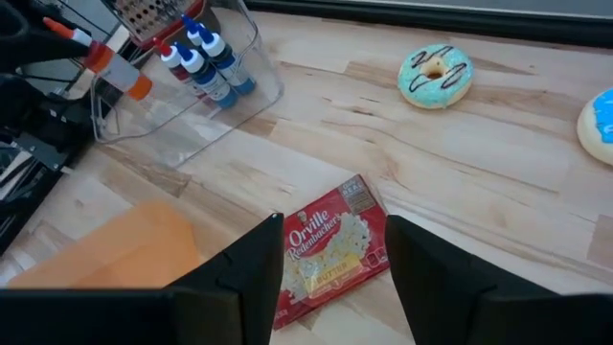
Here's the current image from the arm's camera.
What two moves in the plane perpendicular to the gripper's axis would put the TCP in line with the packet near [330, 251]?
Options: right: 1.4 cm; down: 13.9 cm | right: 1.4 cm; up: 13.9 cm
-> right: 1.4 cm; down: 13.9 cm
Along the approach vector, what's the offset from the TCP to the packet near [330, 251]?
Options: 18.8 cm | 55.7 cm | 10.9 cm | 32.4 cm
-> 18.8 cm
